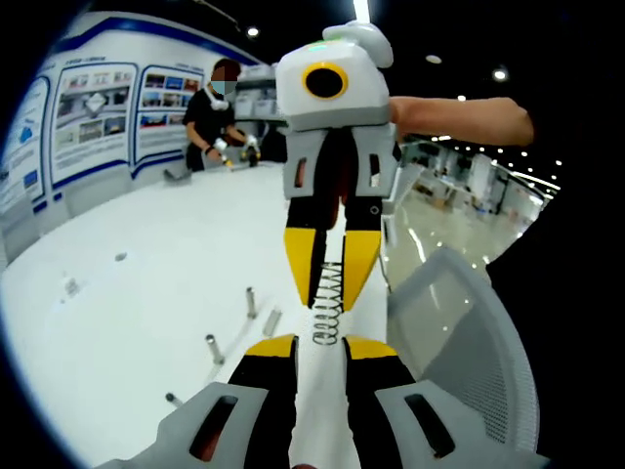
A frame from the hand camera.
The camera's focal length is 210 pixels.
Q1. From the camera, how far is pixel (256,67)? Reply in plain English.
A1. Looks like 1.89m.

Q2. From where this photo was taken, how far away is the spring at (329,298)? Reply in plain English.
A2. The depth is 0.11m.

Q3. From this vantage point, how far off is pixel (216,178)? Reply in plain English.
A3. I'd estimate 1.05m.

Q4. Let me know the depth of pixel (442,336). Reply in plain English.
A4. About 0.25m.

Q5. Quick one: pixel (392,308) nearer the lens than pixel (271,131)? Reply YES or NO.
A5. YES.

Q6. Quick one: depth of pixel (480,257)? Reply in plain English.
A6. Pixel (480,257) sits about 2.61m away.

